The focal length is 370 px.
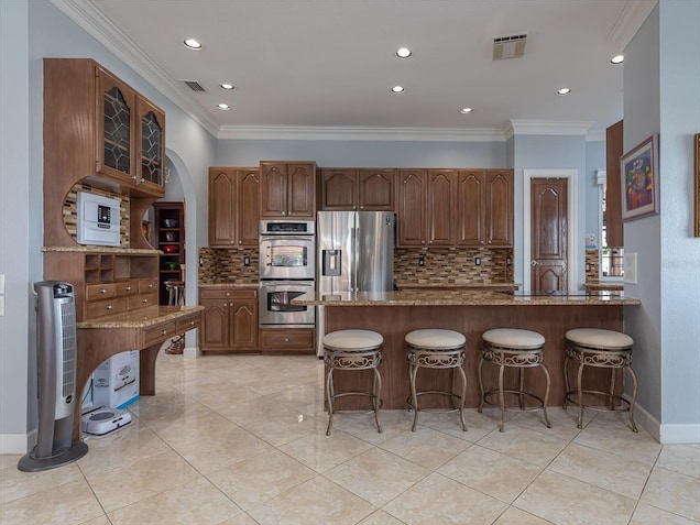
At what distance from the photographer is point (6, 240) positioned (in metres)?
2.20

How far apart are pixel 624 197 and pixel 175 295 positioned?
591 centimetres

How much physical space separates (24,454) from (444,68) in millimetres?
4314

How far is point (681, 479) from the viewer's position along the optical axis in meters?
1.95

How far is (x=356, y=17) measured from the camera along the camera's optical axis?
8.93 feet

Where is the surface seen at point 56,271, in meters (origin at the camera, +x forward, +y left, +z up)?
(2.29, 1.83, -0.05)

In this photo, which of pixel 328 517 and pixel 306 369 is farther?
pixel 306 369

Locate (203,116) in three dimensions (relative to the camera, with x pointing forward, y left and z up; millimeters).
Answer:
(4508, 1803, 1796)

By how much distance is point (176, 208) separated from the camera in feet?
26.3

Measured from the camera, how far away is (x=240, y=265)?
5169 millimetres

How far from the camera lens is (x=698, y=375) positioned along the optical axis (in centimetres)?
237

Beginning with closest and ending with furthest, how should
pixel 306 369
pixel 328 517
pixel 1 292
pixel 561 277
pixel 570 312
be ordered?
pixel 328 517 < pixel 1 292 < pixel 570 312 < pixel 306 369 < pixel 561 277

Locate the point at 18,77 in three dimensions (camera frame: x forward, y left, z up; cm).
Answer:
(219, 198, 110)

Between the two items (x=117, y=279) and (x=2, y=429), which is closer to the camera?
(x=2, y=429)

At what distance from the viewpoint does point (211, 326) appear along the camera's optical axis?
181 inches

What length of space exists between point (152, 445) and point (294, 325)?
7.75 feet

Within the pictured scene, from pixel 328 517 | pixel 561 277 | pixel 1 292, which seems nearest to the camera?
pixel 328 517

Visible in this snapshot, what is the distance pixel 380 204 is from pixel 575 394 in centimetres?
302

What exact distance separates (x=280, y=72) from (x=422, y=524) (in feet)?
12.1

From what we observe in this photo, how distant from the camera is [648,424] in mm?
2469

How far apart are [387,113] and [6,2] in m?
3.45

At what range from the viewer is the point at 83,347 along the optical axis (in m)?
2.31

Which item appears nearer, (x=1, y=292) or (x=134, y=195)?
(x=1, y=292)
